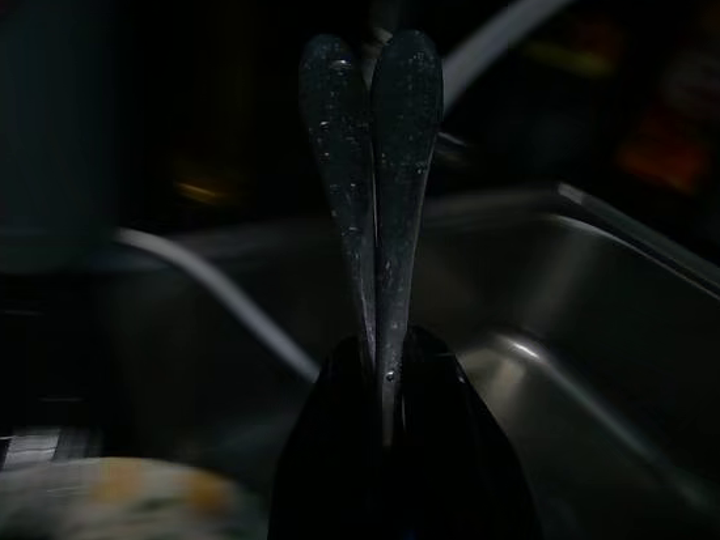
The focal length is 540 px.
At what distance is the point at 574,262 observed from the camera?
560mm

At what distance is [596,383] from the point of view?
56.8 centimetres

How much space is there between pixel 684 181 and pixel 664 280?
143 millimetres

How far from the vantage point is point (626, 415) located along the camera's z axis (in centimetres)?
55.0

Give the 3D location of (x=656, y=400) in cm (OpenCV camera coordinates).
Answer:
(29.1, 12.9, 52.9)

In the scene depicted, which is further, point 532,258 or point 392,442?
point 532,258

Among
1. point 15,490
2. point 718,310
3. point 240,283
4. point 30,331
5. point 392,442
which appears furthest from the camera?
point 718,310

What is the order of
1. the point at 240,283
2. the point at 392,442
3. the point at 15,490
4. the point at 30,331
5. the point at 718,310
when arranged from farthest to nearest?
the point at 718,310
the point at 240,283
the point at 30,331
the point at 15,490
the point at 392,442

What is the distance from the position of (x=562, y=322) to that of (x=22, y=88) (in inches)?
20.79

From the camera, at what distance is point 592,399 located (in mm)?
568

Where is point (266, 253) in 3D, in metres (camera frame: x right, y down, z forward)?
(-0.066, -0.012, 0.377)

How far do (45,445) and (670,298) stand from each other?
0.520 meters

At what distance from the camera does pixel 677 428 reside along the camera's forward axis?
519 mm

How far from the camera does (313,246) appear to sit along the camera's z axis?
0.396 m

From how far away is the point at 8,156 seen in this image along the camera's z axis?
245 mm

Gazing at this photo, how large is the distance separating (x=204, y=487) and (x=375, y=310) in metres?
0.150

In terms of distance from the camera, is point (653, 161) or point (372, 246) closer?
point (372, 246)

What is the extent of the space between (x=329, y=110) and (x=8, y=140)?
0.696 feet

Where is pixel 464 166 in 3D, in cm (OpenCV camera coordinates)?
(10.1, -10.1, 52.6)

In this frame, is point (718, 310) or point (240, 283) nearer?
point (240, 283)

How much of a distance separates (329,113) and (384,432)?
5.9cm

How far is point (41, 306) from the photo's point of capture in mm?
260

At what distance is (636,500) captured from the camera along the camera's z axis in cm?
50.4
